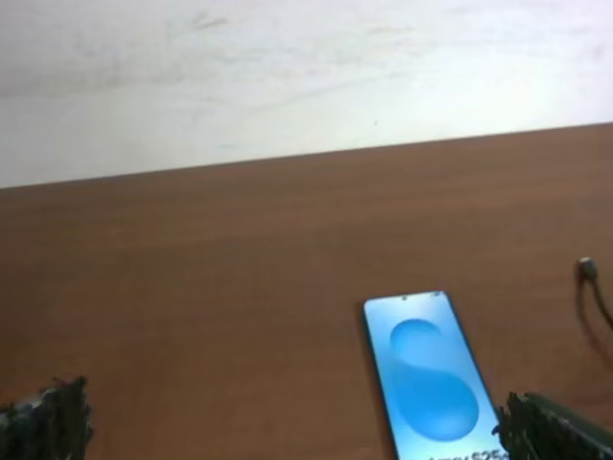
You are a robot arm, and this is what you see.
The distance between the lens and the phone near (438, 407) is 32.2 cm.
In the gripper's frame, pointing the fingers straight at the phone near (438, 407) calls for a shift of 9.6 cm right and 16.9 cm down.
